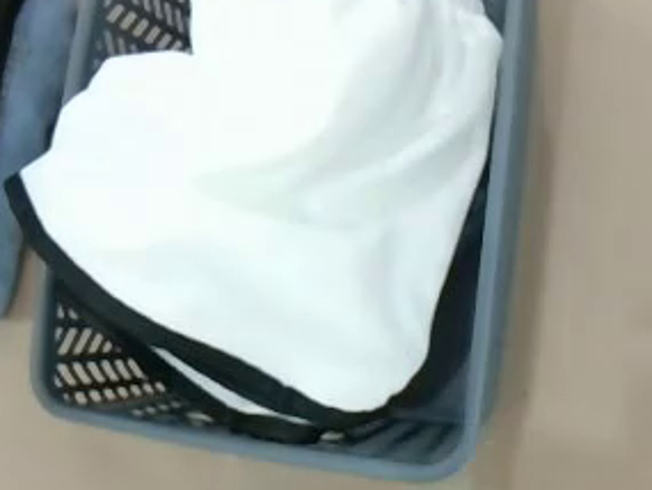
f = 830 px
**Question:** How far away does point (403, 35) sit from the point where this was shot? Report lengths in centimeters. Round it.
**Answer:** Approximately 35cm.

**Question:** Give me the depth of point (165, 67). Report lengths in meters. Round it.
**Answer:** It's about 0.36m away.

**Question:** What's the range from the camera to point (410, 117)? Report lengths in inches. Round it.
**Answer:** Point (410, 117) sits about 15in away.

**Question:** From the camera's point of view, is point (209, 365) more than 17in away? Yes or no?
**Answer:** No.

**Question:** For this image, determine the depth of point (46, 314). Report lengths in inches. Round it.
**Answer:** It's about 16in away.

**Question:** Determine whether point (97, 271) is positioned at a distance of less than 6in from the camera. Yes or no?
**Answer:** No.

